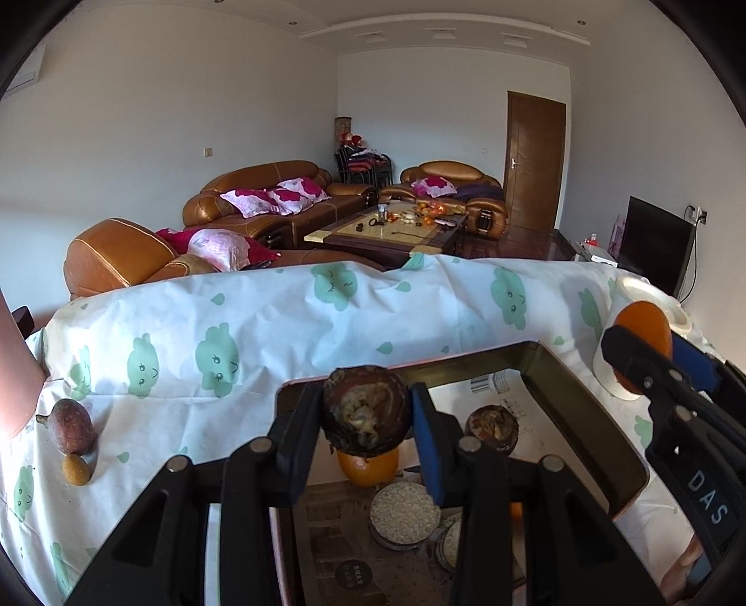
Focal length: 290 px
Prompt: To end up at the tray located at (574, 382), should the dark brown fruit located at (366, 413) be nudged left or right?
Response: Right

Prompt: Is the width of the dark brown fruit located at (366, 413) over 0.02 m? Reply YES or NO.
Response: YES

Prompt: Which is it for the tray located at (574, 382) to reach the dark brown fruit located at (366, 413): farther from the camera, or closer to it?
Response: Closer

